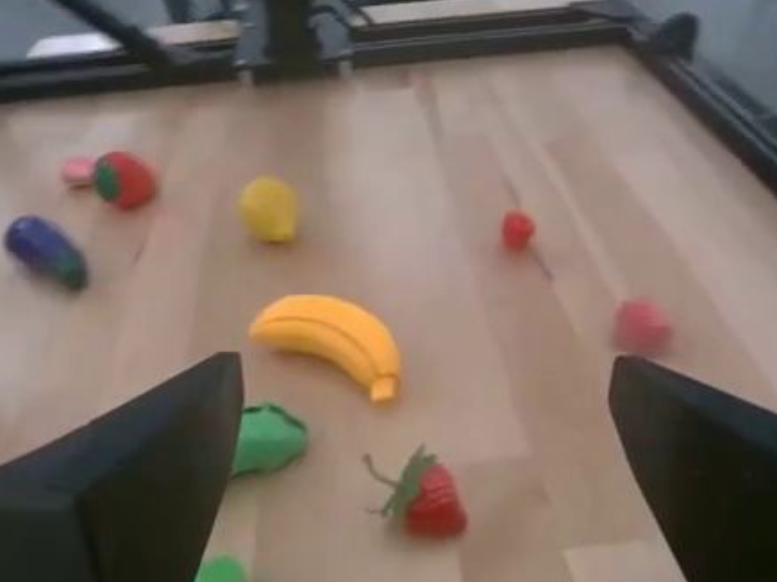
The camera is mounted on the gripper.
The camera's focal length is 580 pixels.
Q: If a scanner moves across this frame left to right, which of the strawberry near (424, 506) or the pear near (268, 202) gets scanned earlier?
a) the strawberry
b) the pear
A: b)
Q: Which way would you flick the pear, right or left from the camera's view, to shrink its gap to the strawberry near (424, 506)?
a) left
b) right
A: b)
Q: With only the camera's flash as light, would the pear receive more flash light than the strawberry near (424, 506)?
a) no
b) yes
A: a)
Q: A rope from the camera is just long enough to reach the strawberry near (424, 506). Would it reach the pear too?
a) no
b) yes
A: a)
